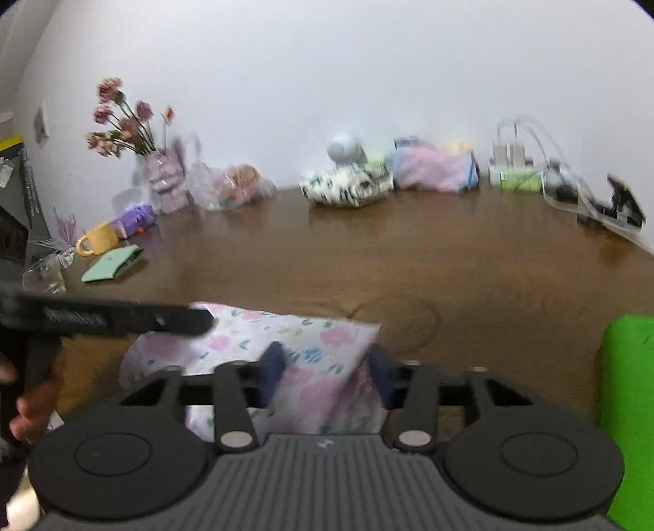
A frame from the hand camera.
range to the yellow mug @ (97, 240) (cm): 72.3
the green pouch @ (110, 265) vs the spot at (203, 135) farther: spot at (203, 135)
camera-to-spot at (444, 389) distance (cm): 8.2
